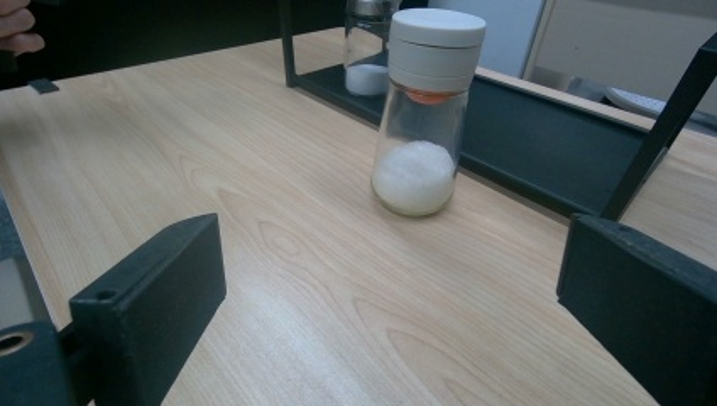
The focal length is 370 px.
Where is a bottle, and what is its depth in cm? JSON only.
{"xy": [437, 36], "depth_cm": 21.1}
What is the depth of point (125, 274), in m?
0.06
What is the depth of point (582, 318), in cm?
8.7
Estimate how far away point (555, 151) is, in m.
0.37
